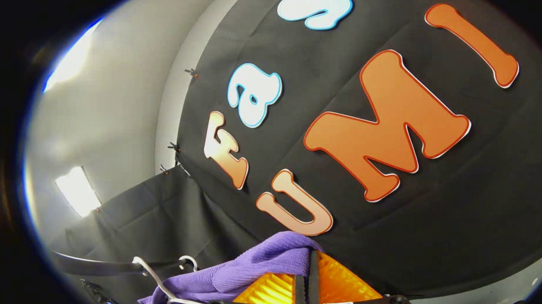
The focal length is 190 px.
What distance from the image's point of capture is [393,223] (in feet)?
1.544

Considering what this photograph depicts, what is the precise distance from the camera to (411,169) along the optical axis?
15.37 inches

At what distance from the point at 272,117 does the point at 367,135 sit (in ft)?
1.046

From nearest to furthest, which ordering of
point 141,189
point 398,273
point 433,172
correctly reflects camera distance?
point 433,172 < point 398,273 < point 141,189

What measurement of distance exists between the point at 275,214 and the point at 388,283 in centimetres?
72.2

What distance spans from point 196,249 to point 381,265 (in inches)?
38.89

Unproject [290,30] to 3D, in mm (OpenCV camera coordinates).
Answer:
(40, -453, 487)

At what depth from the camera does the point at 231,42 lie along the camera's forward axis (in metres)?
0.662

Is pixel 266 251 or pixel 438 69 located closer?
pixel 266 251

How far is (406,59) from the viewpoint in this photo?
12.43 inches

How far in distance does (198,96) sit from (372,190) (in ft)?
2.995

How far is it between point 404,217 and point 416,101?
0.402m

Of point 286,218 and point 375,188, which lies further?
point 286,218

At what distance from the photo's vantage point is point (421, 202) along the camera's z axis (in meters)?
0.398

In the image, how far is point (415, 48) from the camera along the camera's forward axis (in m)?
0.287

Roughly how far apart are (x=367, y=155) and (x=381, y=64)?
285 millimetres

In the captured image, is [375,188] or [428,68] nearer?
[428,68]

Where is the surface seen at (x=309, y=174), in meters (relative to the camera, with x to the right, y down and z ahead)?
(0.124, 0.082, 0.590)

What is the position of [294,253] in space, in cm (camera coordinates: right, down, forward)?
(1.4, 8.1, 11.5)

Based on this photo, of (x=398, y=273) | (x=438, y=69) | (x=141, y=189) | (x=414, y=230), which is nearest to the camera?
(x=438, y=69)

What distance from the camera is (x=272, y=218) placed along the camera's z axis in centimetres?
78.8

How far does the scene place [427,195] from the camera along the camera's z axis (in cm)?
38.1

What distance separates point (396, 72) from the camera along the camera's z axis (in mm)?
345
